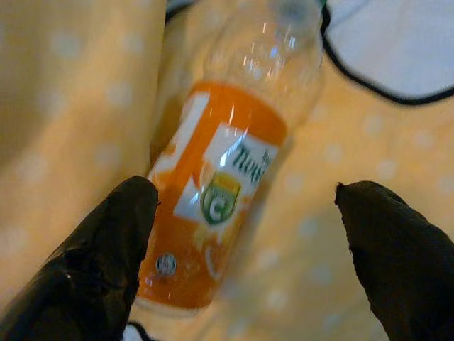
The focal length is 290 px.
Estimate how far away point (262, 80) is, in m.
0.144
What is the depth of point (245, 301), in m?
0.149
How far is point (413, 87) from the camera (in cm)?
15.7
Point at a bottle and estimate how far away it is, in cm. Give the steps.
Position in the image: (254, 95)
Edge pixels: (179, 127), (266, 170)
Apparent size = √((266 − 179)² + (170 − 127)²) = 97 px
Actual size ≈ 4.5 cm
Depth = focal length × actual size / apparent size = 290 × 4.5 / 97 = 13.5 cm
